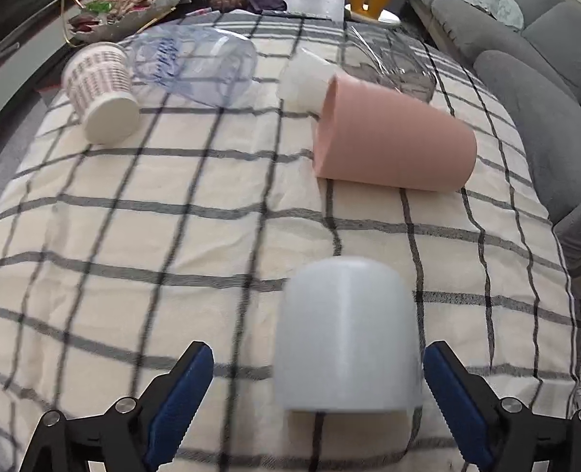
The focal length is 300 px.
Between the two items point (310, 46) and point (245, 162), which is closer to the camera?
point (245, 162)

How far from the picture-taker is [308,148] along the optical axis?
226 millimetres

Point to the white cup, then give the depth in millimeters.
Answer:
(348, 338), 98 millimeters

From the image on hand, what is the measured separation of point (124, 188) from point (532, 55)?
4.893 feet

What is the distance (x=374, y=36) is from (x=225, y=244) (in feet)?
1.22

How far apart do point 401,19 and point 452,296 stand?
2.26m

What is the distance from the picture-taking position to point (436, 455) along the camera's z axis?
0.13 metres

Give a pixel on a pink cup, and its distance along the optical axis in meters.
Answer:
(394, 140), 0.164 meters

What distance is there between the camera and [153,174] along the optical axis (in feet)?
0.69

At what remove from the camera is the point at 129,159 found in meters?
0.21

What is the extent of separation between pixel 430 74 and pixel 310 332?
0.24 meters

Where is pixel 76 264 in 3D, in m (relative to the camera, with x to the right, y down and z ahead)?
(-0.153, 0.016, 0.170)

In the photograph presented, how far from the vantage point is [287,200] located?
0.20 m

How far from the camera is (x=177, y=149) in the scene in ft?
0.73

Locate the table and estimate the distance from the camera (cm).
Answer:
(128, 246), 18.0 cm

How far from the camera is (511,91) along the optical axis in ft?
1.95

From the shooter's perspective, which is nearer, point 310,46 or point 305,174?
point 305,174

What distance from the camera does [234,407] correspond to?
13.9cm

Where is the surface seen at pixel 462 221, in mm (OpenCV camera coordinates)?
(134, -14, 206)

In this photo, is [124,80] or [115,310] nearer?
[115,310]
